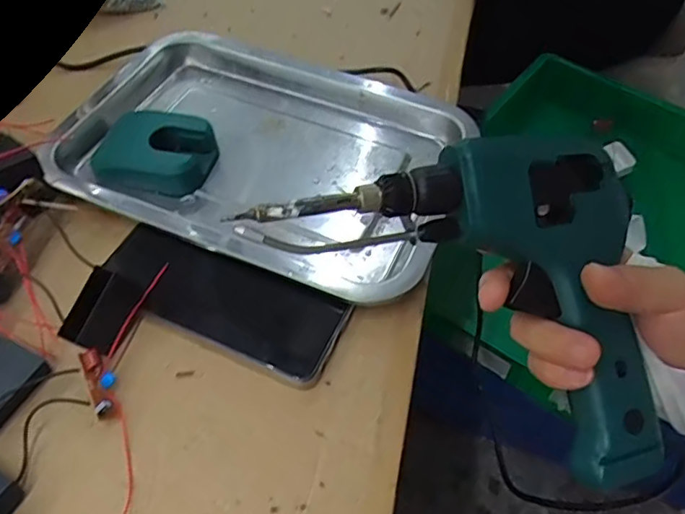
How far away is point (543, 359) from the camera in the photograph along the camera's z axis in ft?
0.880

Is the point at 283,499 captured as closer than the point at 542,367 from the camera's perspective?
No

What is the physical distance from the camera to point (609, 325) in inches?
10.37

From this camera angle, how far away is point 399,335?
1.194 feet

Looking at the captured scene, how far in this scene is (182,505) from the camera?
0.301m

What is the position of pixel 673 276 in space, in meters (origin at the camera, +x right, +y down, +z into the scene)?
(0.155, 0.009, 0.261)

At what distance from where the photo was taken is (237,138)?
472 mm

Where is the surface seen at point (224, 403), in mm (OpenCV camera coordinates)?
(-71, 88, 336)

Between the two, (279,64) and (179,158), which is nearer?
(179,158)

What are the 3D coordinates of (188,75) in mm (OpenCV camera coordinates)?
(-142, -167, 516)

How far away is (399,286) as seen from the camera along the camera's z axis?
0.363 metres

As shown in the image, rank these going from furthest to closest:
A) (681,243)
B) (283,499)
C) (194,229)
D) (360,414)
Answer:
(681,243)
(194,229)
(360,414)
(283,499)

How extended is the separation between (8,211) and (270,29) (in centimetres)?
32.2

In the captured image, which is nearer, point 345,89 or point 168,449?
point 168,449

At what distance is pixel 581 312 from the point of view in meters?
0.264

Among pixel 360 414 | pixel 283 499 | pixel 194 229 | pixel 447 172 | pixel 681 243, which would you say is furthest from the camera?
pixel 681 243

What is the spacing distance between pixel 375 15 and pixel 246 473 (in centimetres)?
47.1

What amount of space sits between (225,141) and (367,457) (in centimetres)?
28.2

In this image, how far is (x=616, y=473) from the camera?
0.263 m

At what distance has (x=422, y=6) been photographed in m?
0.585

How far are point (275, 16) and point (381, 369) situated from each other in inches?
15.94

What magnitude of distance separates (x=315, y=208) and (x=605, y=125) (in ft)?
3.087

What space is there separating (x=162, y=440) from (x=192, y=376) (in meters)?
0.041
